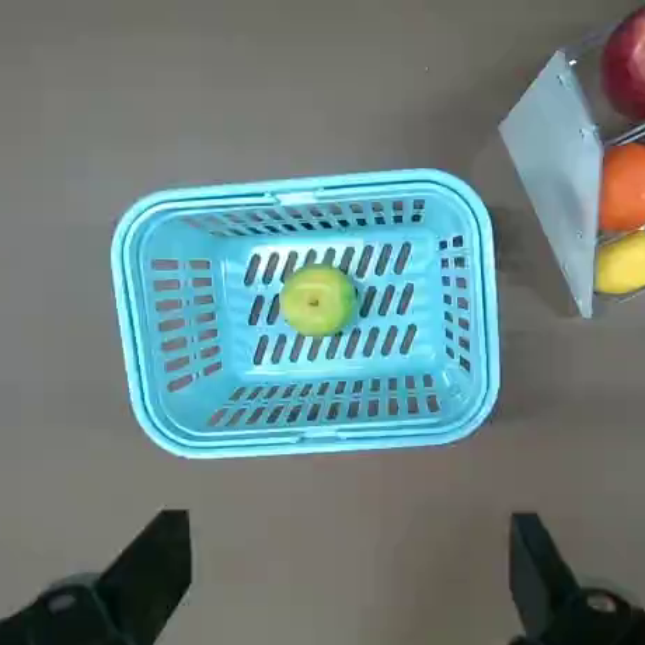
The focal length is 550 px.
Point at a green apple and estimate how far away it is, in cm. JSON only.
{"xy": [318, 300], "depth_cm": 56.8}
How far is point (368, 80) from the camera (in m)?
0.602
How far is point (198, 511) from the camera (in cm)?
67.8
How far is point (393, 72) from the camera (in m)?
0.601
